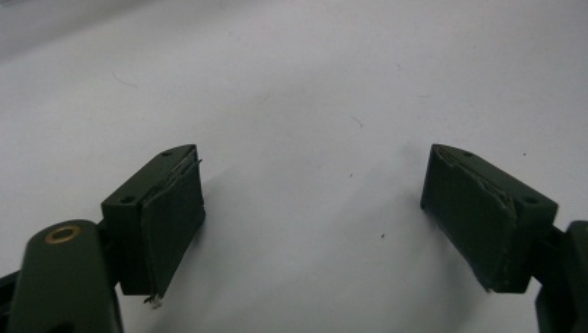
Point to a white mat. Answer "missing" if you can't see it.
(x=291, y=83)
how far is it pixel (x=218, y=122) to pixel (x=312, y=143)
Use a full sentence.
Going straight from pixel (x=218, y=122) to pixel (x=312, y=143) covers 4 centimeters.
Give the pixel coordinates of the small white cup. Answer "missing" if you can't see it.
missing
